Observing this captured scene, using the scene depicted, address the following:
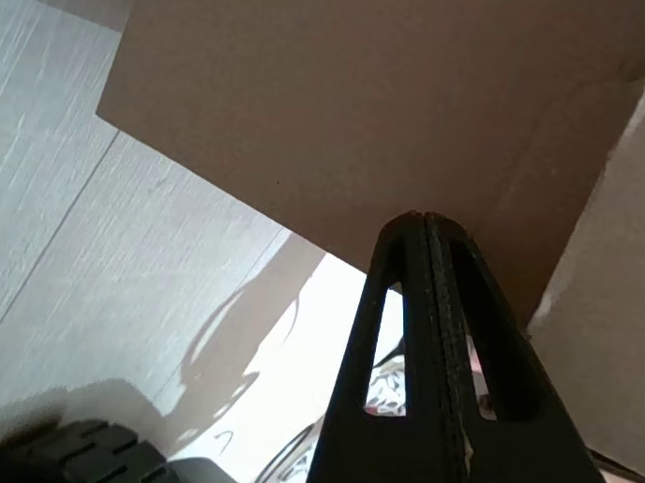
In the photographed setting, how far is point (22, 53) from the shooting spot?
211 mm

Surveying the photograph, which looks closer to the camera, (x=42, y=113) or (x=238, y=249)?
(x=42, y=113)

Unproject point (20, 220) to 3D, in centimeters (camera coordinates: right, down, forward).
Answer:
(-12.2, -0.8, 25.6)

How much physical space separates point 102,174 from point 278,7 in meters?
0.14

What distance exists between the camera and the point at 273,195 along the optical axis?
6.47 inches

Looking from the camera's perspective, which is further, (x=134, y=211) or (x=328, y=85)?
(x=134, y=211)

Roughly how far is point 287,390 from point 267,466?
0.643 feet

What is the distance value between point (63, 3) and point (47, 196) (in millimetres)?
81

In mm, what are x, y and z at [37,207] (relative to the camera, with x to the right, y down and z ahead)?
(-116, -14, 257)

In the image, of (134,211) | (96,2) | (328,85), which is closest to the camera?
(328,85)

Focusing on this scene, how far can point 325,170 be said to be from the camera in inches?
6.34

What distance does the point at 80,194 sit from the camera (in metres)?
0.27

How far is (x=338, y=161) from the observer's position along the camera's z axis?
159mm

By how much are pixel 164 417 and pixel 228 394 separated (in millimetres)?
77

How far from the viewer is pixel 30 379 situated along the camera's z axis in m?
0.32

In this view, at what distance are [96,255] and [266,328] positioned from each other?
9.06 inches

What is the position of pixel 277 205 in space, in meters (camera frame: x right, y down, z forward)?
(-0.012, -0.009, 0.164)

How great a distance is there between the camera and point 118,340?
0.36 meters

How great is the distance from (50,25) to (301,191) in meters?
0.11

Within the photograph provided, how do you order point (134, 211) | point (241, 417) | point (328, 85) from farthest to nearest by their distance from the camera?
point (241, 417) > point (134, 211) > point (328, 85)

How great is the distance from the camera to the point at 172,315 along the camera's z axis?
38.5 centimetres

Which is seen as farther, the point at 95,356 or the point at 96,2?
the point at 95,356

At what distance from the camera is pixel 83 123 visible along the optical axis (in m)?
0.25
